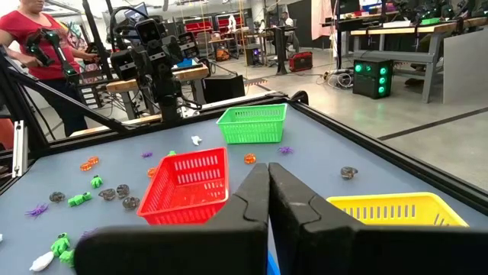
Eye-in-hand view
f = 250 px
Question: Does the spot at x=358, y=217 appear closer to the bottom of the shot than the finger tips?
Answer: Yes.

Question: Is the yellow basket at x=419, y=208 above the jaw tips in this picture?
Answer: No.

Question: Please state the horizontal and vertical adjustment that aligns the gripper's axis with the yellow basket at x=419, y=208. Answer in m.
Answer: It's 0.166 metres right and 0.098 metres down.

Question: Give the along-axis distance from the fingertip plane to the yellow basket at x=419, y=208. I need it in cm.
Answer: Close to 10.8 centimetres.

